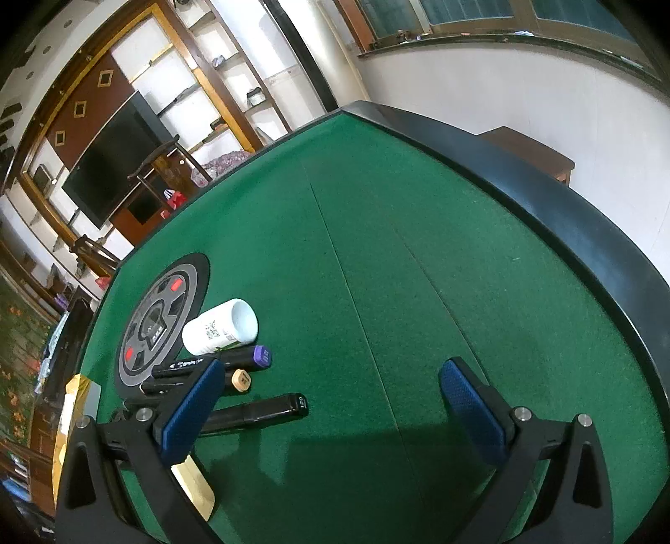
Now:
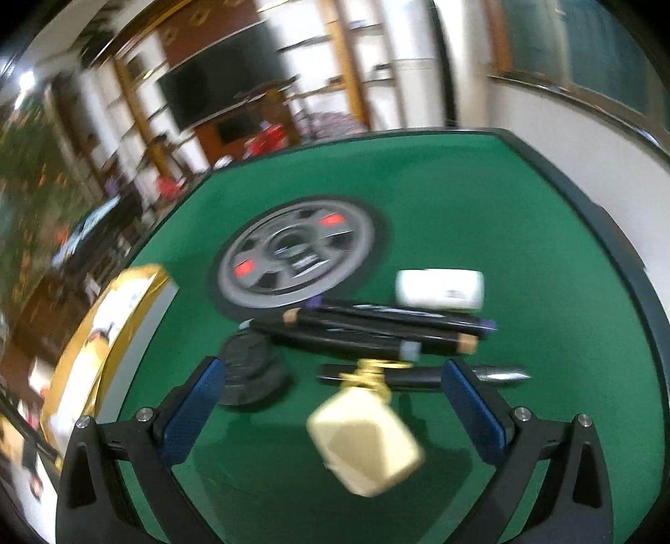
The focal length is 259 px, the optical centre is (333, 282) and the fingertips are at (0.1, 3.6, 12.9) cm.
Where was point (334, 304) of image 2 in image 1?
[158, 370]
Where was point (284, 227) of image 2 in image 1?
[149, 306]
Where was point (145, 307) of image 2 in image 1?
[79, 410]
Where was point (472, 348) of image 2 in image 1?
[241, 384]
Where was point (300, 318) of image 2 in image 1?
[144, 388]
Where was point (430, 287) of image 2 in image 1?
[199, 334]
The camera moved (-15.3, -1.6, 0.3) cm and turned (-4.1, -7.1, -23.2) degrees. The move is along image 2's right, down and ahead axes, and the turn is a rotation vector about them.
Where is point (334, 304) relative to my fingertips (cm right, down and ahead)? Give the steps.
In image 1: (158, 370)
Lens distortion: too large to triangulate
Depth by eye: about 20.7 cm
Right of the camera = (x - centre x) * depth / focal length = (334 - 333) * 20.7 / 259 = 0.1 cm
Down from the camera = (y - centre y) * depth / focal length = (304 - 282) * 20.7 / 259 = 1.8 cm
From the fingertips = (right, down, depth) - fingertips = (0.1, 1.8, 20.7) - (0.1, 3.6, 12.9) = (0.0, -1.8, 7.8) cm
Is that point where the fingertips would close? no
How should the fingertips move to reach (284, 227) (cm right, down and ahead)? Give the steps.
In image 1: (149, 306)
Lens distortion: too large to triangulate
Depth by eye: about 33.6 cm
Right of the camera: about -6.5 cm
Down from the camera: about -7.3 cm
From the fingertips = (right, down, depth) - fingertips = (-6.5, -7.3, 33.6) - (0.1, 3.6, 12.9) = (-6.6, -10.9, 20.7) cm
Is that point where the fingertips would close? no
